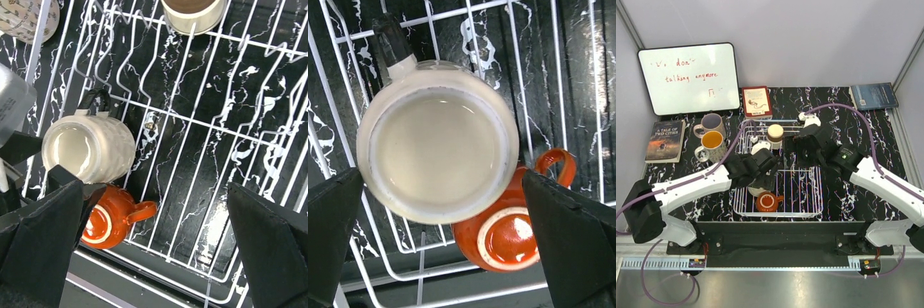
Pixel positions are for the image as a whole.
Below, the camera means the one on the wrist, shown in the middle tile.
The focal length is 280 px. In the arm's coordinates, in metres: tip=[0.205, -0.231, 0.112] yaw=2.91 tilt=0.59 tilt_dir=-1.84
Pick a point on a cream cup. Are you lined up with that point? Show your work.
Cream cup: pixel (435, 148)
Going straight down, the gripper lands at: (443, 175)
Gap right in the image ≈ -0.003 m
Gap up in the image ≈ 0.019 m
Image right, in the arm's axes = (cos(yaw), sin(yaw)) = (cos(2.91), sin(2.91)) = (-0.973, 0.230)
Image up, in the arm's axes = (-sin(yaw), cos(yaw)) = (-0.230, -0.973)
Move = gap right * image right + gap up * image up = -0.003 * (-0.973, 0.230) + 0.019 * (-0.230, -0.973) = (-0.001, -0.019) m
New position = tip + move = (0.205, -0.231) + (-0.001, -0.019) = (0.204, -0.250) m
Distance to move = sqrt((-0.001)^2 + (-0.019)^2) = 0.019 m
Lined up (within 0.02 m)? 0.019 < 0.02, so yes
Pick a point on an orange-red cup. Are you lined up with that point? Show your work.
Orange-red cup: pixel (502, 241)
Going straight down, the gripper lands at: (443, 175)
Gap right in the image ≈ 0.041 m
Gap up in the image ≈ -0.057 m
Image right, in the arm's axes = (cos(yaw), sin(yaw)) = (cos(2.91), sin(2.91)) = (-0.973, 0.230)
Image up, in the arm's axes = (-sin(yaw), cos(yaw)) = (-0.230, -0.973)
Move = gap right * image right + gap up * image up = 0.041 * (-0.973, 0.230) + (-0.057) * (-0.230, -0.973) = (-0.027, 0.065) m
New position = tip + move = (0.205, -0.231) + (-0.027, 0.065) = (0.178, -0.166) m
Distance to move = sqrt((-0.027)^2 + 0.065^2) = 0.070 m
Lined up (within 0.02 m)? 0.070 >= 0.02, so no
